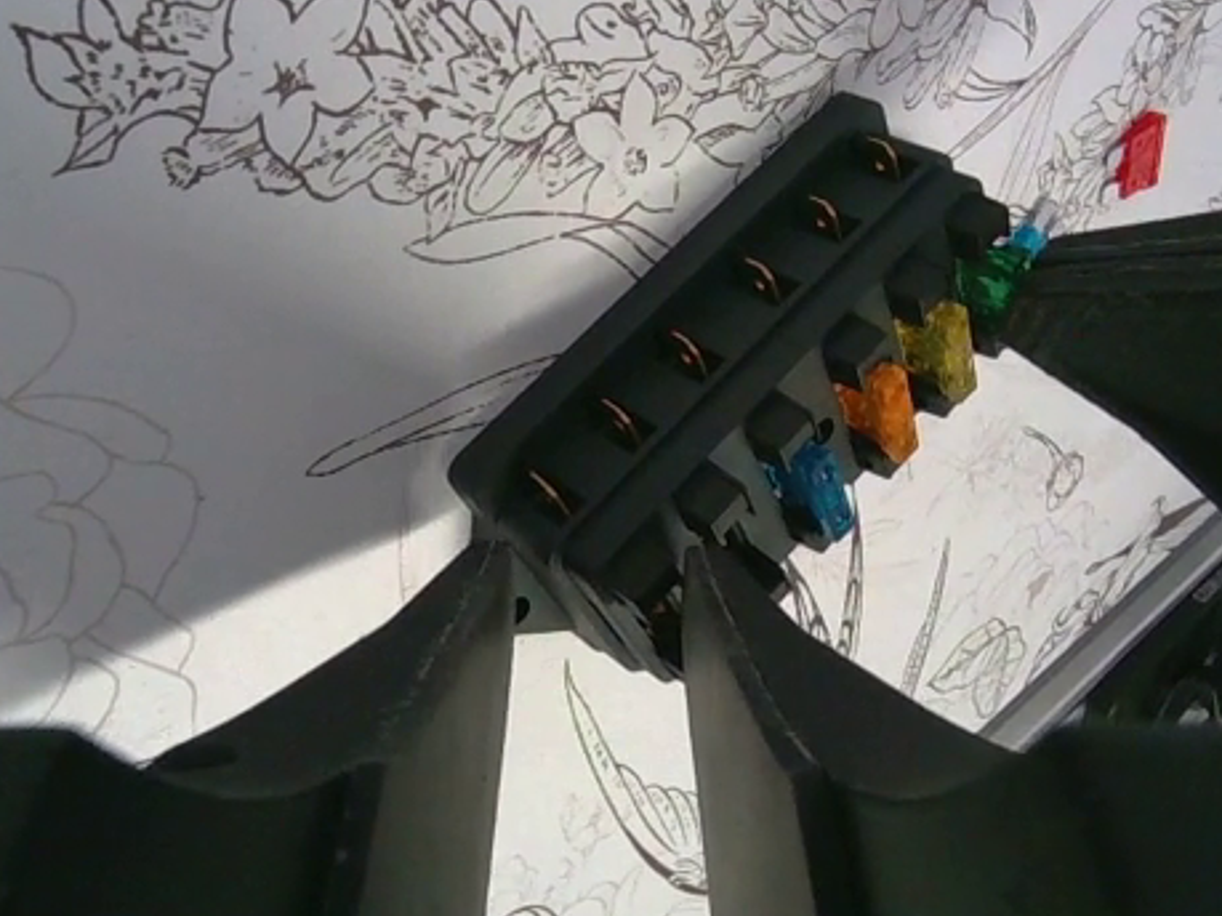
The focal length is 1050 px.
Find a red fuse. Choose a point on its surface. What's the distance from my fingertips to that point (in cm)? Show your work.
Where the fingertips would meet: at (562, 563), depth: about 15.0 cm
Red fuse: at (1146, 139), depth: about 25.0 cm
Forward = object depth - fingertip depth = 25.0 - 15.0 = 10.0 cm
Right of the fingertips: about 13.7 cm
Down from the fingertips: about -9.0 cm
Total distance = sqrt(forward^2 + right^2 + down^2) = sqrt(10.0^2 + 13.7^2 + (-9.0)^2) = 19.2 cm
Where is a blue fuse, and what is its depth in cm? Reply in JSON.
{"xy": [813, 485], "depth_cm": 15.7}
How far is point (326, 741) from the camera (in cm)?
7.8
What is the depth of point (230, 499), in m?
0.134
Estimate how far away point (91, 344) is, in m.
0.115
